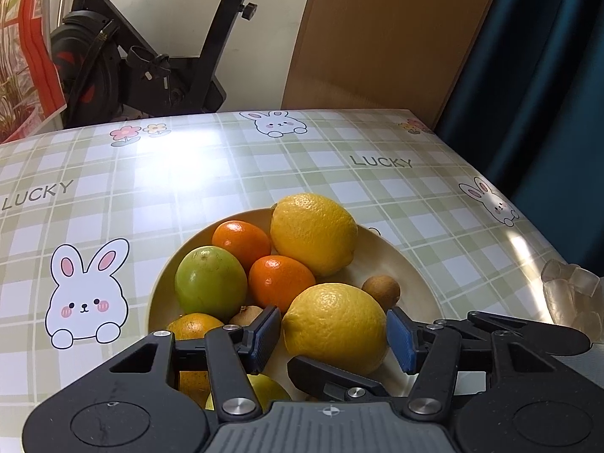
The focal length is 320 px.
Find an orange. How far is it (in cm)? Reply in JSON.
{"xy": [278, 280], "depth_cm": 19.1}
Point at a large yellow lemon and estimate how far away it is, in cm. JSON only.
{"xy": [313, 230], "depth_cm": 20.8}
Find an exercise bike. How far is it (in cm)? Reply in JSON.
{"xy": [102, 79], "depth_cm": 75.8}
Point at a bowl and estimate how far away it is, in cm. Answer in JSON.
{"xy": [376, 256], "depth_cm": 24.7}
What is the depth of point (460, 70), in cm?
50.4
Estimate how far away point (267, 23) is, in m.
0.98
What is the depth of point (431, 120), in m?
0.59
